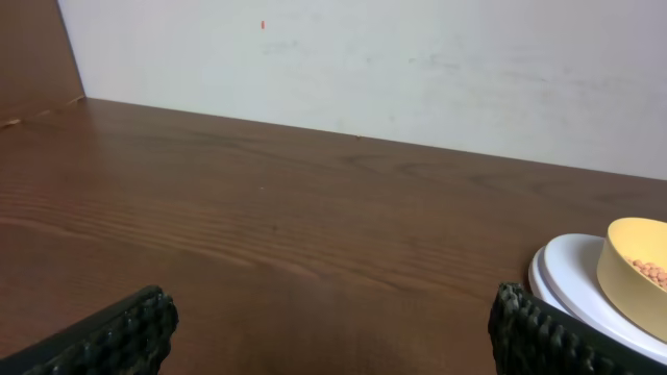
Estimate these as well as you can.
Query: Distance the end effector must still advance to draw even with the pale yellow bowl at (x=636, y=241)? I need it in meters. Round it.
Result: 0.19 m more.
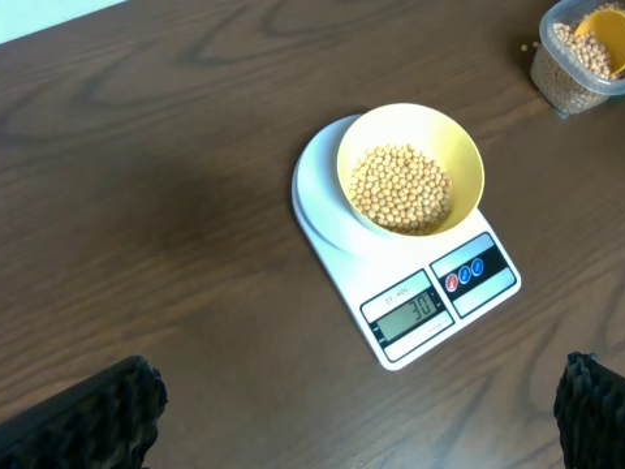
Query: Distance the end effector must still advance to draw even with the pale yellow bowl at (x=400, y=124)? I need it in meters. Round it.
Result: 0.31 m more.
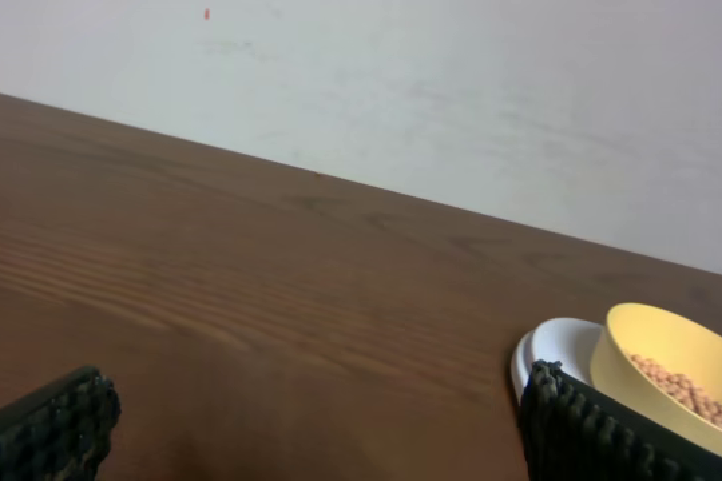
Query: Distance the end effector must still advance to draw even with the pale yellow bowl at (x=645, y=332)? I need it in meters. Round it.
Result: 0.20 m more.
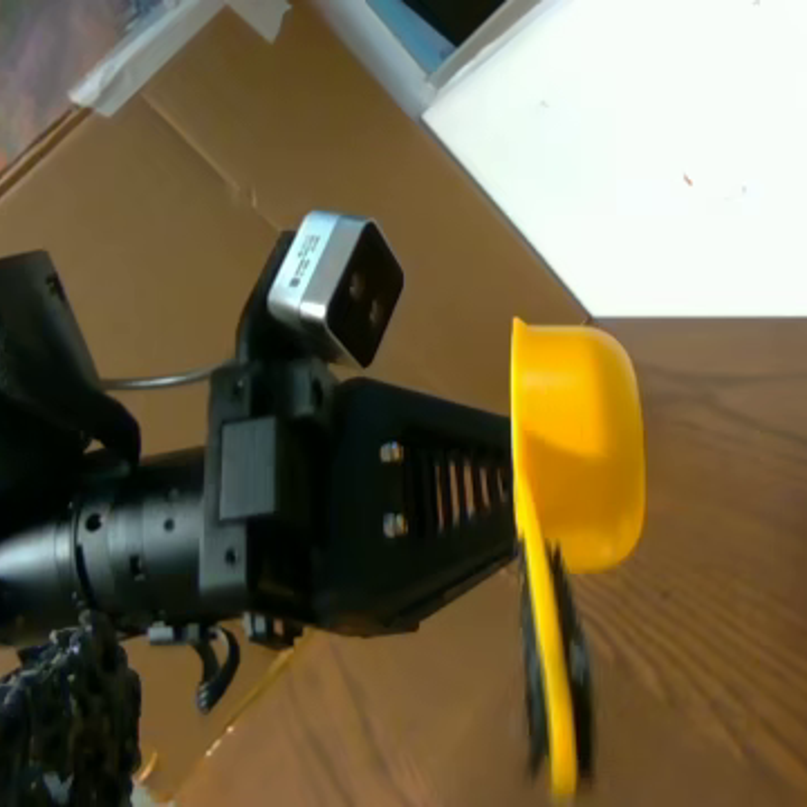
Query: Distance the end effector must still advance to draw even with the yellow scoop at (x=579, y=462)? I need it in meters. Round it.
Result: 0.06 m more.
